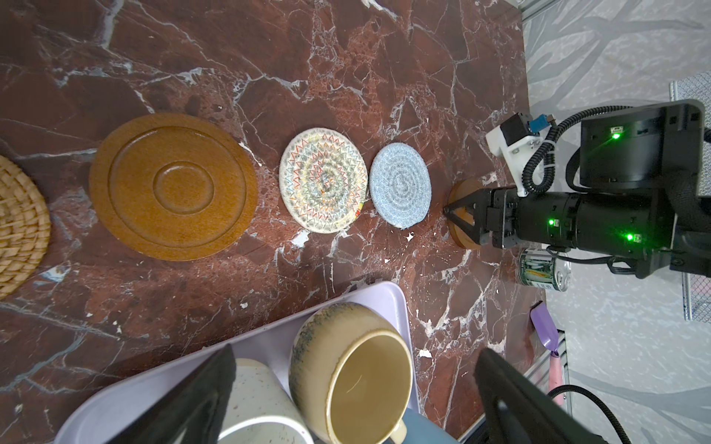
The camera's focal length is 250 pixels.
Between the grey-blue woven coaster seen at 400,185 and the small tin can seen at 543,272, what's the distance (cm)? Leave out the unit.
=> 35.4
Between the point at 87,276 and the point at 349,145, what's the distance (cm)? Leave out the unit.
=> 24.4
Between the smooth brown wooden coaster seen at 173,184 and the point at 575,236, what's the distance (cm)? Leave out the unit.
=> 37.6
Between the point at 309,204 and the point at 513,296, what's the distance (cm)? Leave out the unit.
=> 45.8
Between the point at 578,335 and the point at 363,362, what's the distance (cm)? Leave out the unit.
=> 64.2
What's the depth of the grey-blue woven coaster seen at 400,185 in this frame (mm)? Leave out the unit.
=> 329
